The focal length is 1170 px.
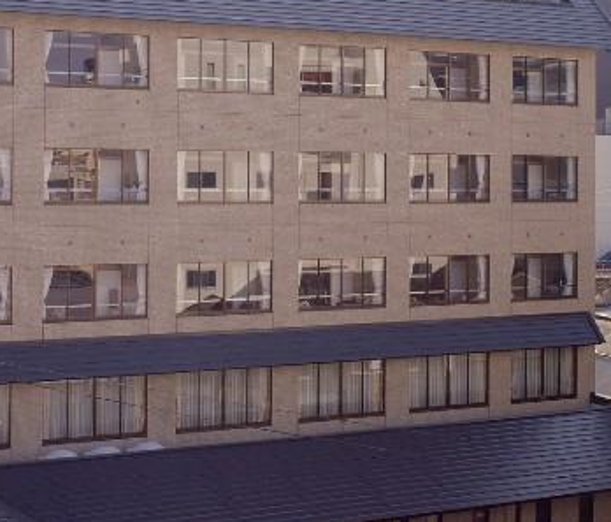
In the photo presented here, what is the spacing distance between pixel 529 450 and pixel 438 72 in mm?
11172

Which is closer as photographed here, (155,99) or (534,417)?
(155,99)

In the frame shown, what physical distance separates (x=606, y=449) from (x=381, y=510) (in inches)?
367

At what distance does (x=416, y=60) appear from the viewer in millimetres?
34524

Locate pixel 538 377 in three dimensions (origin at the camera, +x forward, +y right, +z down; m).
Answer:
(37.38, 7.09, 3.55)

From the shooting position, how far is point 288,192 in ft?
106

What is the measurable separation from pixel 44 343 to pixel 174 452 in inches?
172

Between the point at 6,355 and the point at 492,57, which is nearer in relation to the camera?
the point at 6,355

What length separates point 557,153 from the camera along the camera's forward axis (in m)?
37.5

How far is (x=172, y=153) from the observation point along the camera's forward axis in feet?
99.8

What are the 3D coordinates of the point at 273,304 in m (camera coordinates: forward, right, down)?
(32.23, -0.91, 1.20)

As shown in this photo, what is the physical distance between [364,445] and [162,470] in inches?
243

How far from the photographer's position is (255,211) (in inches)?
1254

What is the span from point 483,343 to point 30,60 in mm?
15663

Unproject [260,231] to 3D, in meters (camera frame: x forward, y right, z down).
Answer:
(31.99, -1.23, -0.82)

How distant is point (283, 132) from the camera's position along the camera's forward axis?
1266 inches

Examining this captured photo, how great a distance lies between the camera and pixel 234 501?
28411mm

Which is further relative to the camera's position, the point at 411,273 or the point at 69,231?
the point at 411,273

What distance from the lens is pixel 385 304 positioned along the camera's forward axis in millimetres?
34264

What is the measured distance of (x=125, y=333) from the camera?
98.5 ft

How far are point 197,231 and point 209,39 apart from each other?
5133mm
